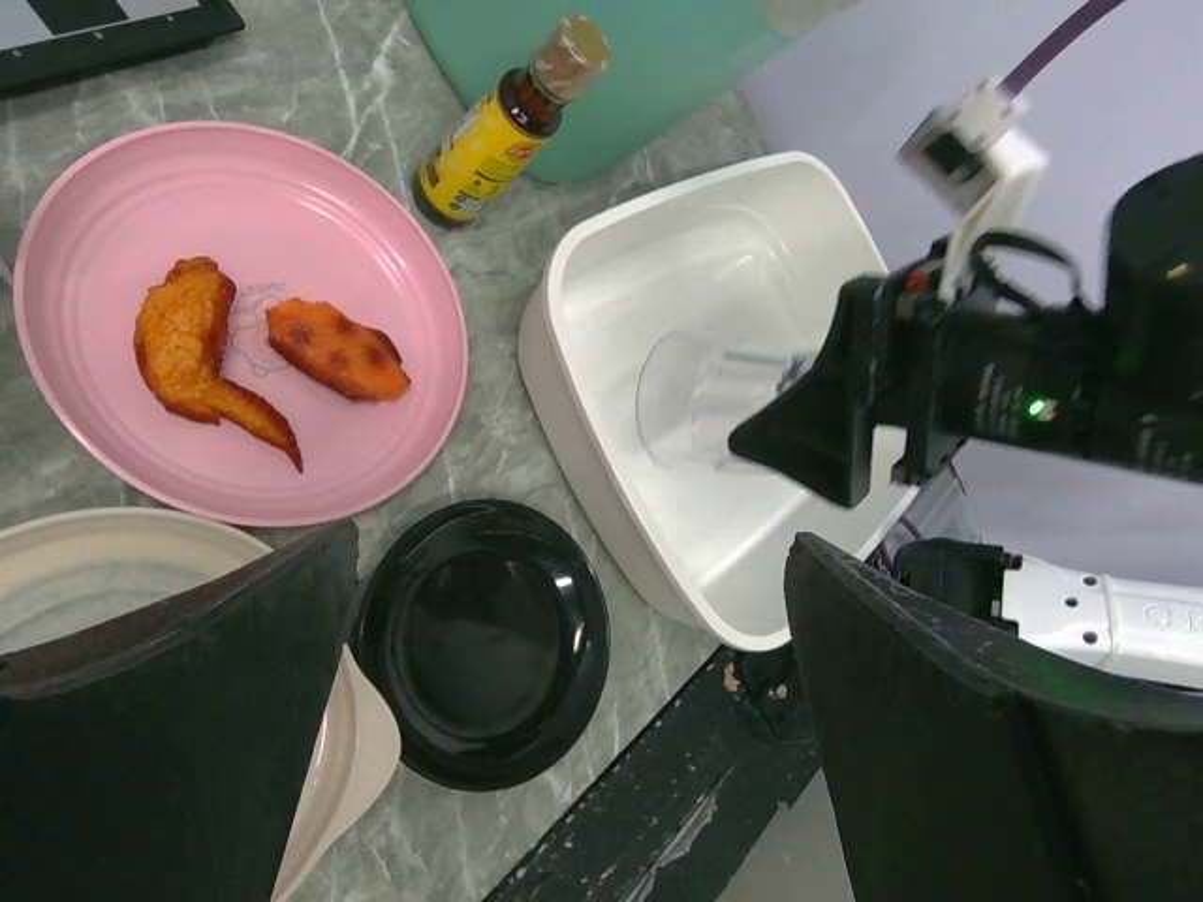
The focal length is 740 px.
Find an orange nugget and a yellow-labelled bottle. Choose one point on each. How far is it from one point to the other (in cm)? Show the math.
Orange nugget: at (344, 356), depth ~ 36.7 cm
Yellow-labelled bottle: at (512, 123), depth ~ 36.5 cm
Difference in the image plane ~ 14.3 cm
Depth difference = 36.7 - 36.5 = 0.2 cm
Straight-line distance = sqrt(difference in the image plane**2 + depth difference**2) = sqrt(14.3**2 + 0.2**2) = 14.3 cm
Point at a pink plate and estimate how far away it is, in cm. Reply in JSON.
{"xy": [252, 198], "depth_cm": 37.0}
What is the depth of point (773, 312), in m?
0.630
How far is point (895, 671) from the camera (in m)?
0.093
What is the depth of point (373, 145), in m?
0.429
